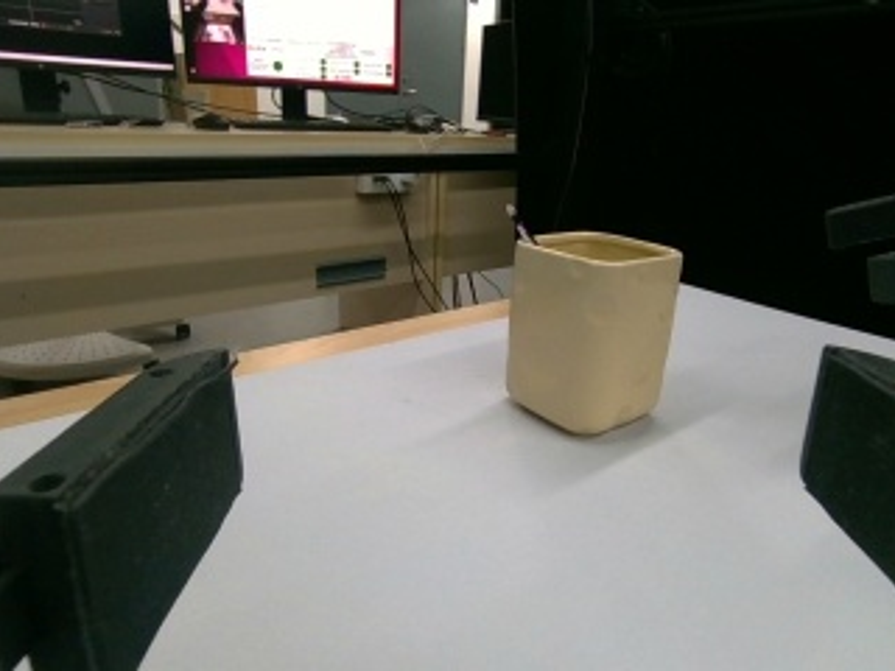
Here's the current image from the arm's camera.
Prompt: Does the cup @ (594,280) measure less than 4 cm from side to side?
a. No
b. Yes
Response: a

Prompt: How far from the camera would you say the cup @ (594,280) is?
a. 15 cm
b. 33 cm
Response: b

